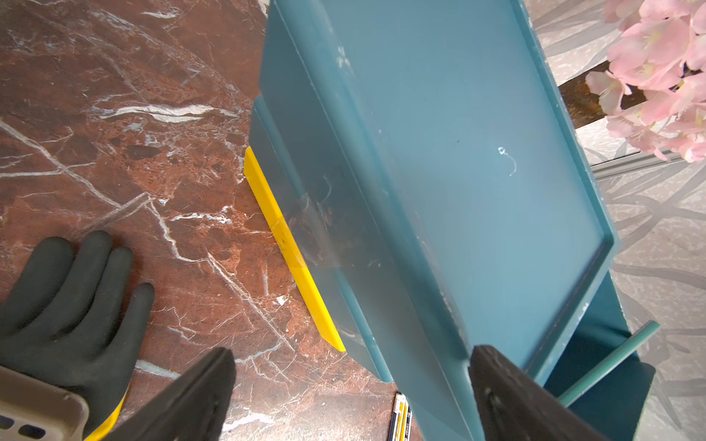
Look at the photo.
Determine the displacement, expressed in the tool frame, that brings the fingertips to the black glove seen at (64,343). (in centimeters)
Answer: left: 21.8; down: 7.6; forward: 6.5
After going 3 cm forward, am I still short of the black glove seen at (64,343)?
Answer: yes
